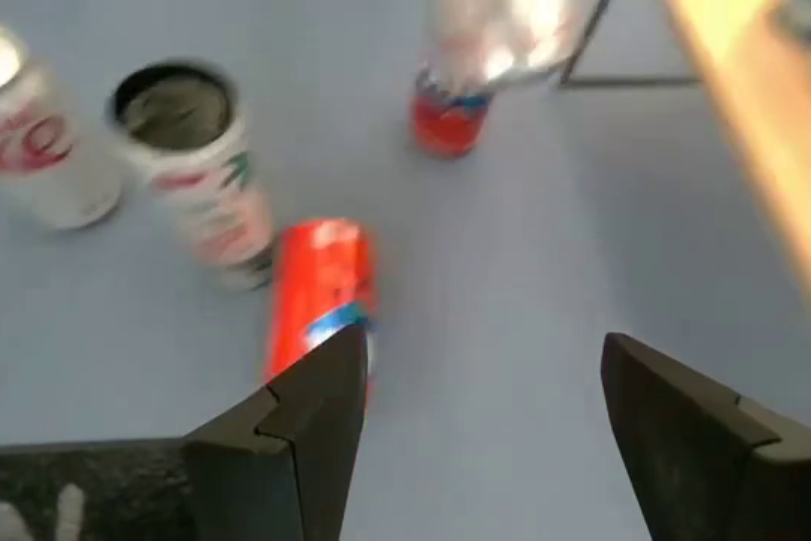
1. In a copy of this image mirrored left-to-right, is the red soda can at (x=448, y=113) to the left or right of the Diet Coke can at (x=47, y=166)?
Left
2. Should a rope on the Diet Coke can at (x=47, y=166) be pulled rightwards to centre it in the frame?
Yes
